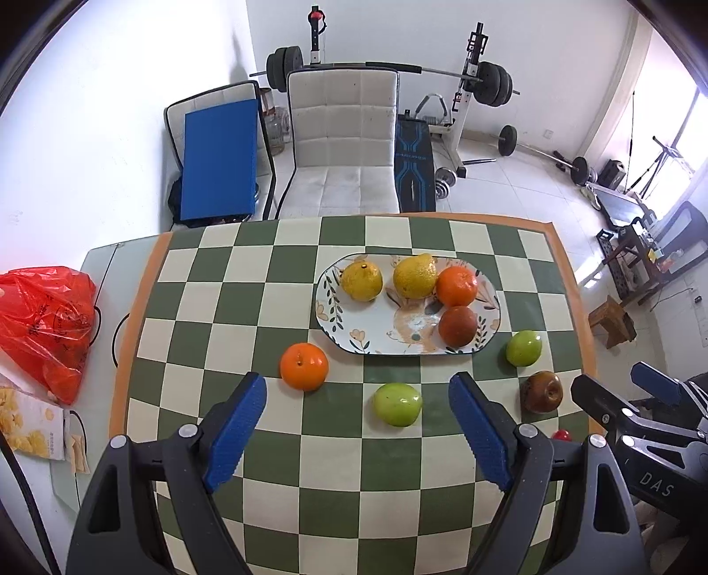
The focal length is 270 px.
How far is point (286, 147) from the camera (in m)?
1.76
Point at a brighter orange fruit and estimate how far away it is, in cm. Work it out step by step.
Position in the image: (303, 362)
Edge pixels: (279, 366), (328, 366)
Apparent span = 328 - 279 = 49 px
Actual span ~ 6.0 cm
Distance = focal length * actual span / apparent span = 270 * 6.0 / 49 = 33.1 cm
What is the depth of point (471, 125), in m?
1.77
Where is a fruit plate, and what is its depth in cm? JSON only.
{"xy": [392, 324], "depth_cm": 37.9}
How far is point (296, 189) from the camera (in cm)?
92.9
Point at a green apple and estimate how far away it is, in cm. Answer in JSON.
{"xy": [397, 402], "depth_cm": 29.3}
